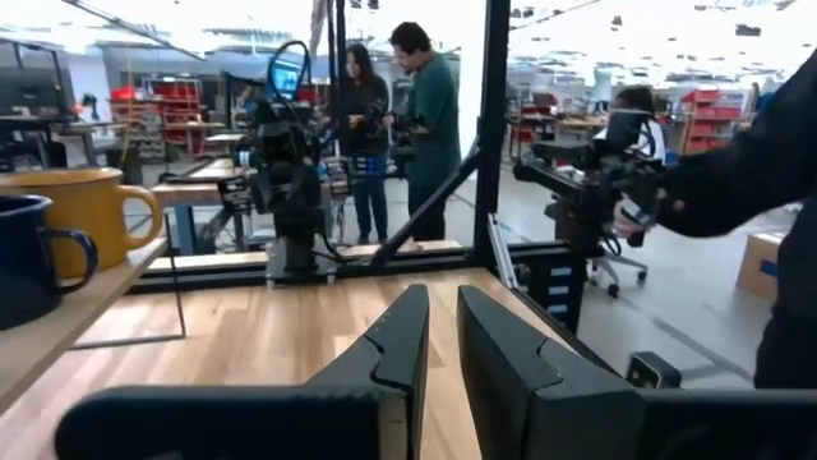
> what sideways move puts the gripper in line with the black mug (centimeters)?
It comes to 31.4cm to the left.
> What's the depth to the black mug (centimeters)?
It's roughly 32.8cm from the lens.
